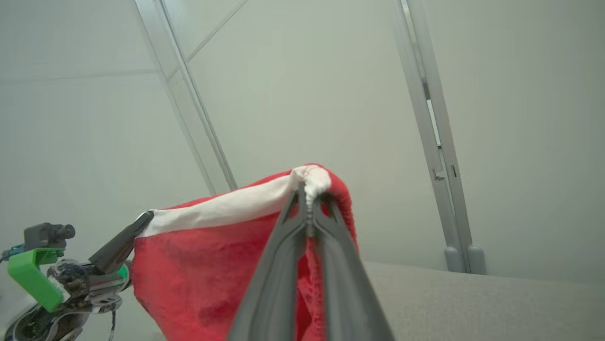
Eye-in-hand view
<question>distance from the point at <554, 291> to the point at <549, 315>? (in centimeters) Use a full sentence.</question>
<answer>As the crow flies, the point at <554, 291> to the point at <549, 315> is 4.2 centimeters.</answer>
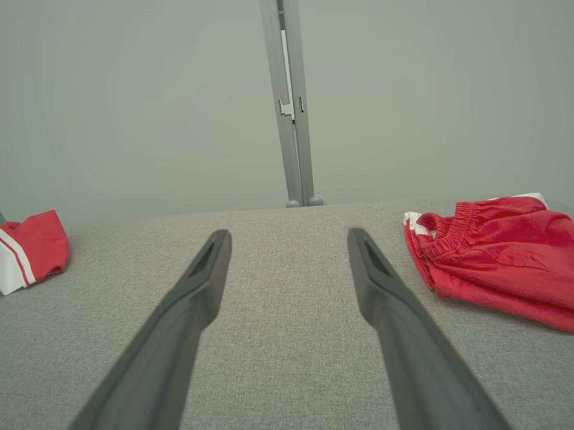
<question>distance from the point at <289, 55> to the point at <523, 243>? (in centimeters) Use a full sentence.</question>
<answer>As the crow flies, the point at <289, 55> to the point at <523, 243> is 47.8 centimeters.</answer>
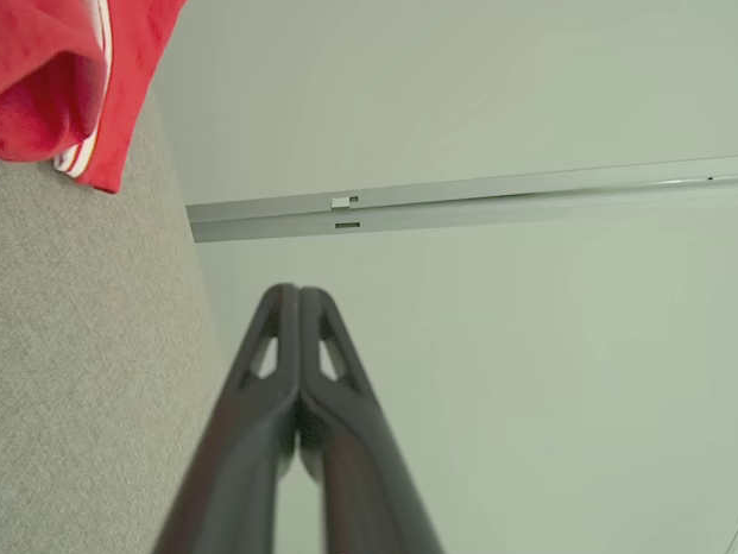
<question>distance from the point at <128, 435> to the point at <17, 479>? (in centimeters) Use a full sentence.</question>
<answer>As the crow flies, the point at <128, 435> to the point at <17, 479> is 8.9 centimeters.</answer>
